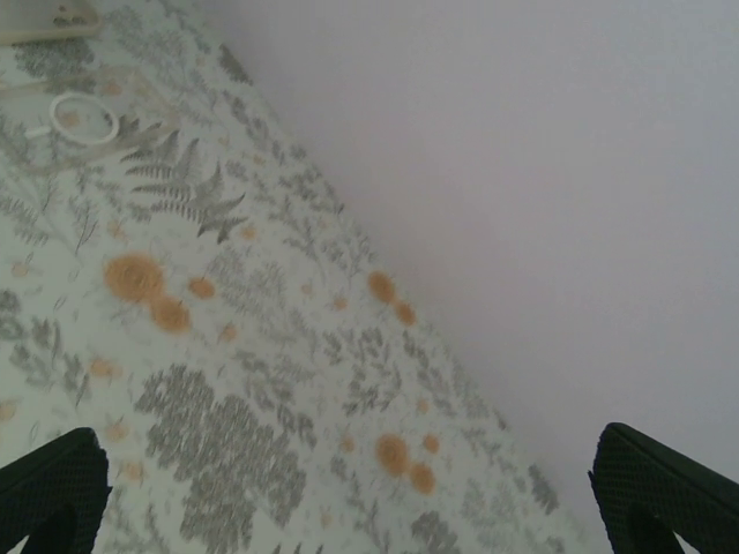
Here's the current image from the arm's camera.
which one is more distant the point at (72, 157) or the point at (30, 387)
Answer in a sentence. Of the pair the point at (72, 157) and the point at (30, 387), the one farther out is the point at (72, 157).
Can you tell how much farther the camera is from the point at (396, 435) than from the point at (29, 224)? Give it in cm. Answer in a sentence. Behind the point at (29, 224), at a greater camera distance, sits the point at (396, 435), by 13 cm.
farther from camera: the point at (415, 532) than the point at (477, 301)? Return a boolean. False
